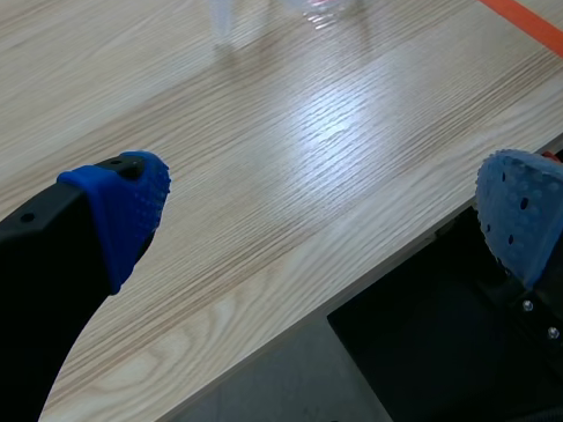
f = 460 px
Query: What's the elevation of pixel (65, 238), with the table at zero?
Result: It's 7.6 inches up.
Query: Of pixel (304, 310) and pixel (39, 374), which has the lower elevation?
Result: Pixel (304, 310) is lower.
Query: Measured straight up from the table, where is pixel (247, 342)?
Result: Its height is 0.0 inches.
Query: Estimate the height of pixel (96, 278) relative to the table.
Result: Its height is 7.0 inches.
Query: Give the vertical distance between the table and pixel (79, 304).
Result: It's 7.1 inches up.
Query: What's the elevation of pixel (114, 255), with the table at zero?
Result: Its height is 6.9 inches.
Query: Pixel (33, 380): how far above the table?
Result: It's 7.3 inches up.
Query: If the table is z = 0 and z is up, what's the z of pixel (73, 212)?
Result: Its height is 7.6 inches.
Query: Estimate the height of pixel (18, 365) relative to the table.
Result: It's 7.5 inches up.
